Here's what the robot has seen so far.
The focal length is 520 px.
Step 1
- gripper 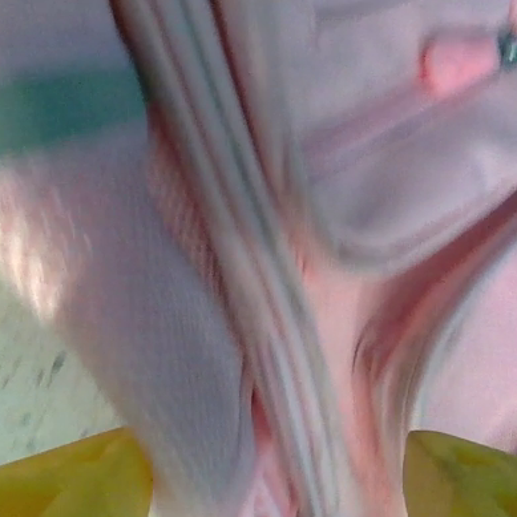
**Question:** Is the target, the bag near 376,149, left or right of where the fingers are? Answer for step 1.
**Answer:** I'd say right.

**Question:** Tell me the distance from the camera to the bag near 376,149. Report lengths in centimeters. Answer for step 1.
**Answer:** About 13.6 cm from the camera.

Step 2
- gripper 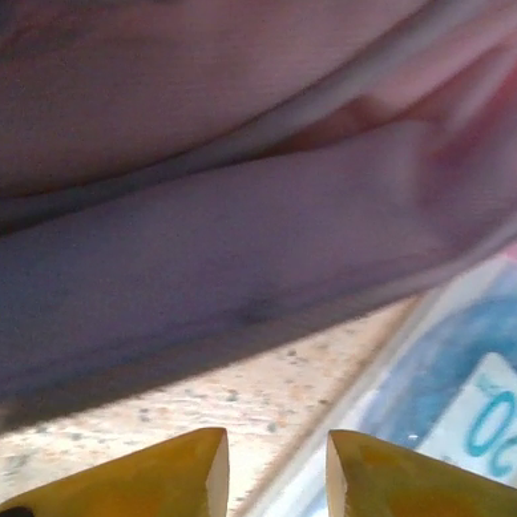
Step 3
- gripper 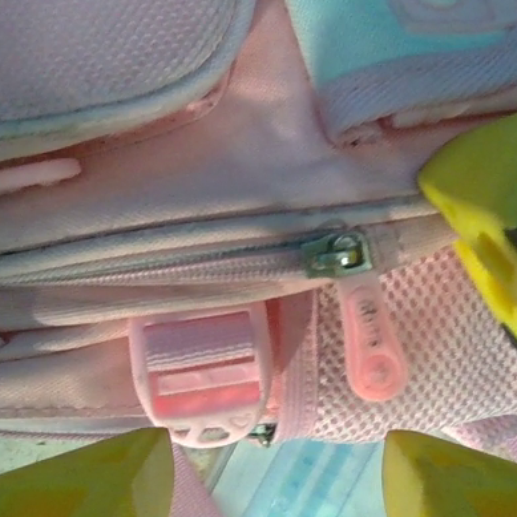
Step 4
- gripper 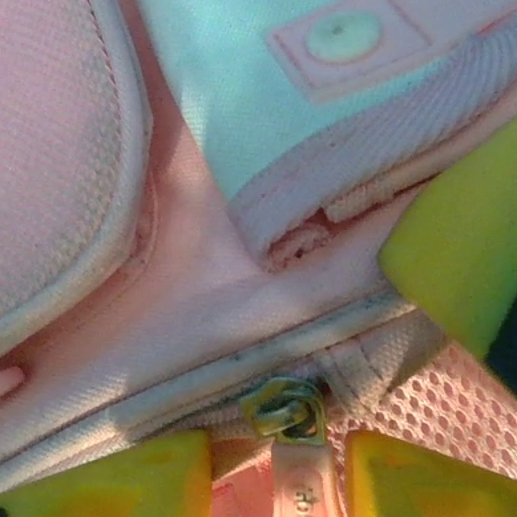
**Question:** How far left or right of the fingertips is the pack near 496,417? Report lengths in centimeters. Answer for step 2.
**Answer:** 7.7 cm to the right, more or less.

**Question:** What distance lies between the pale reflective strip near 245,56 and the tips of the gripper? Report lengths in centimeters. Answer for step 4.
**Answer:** roughly 7.6 cm

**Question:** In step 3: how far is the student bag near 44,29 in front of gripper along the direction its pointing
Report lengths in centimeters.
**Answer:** The student bag near 44,29: 4.9 cm.

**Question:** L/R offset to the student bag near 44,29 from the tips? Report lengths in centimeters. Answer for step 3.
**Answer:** Roughly 4.9 cm to the left.

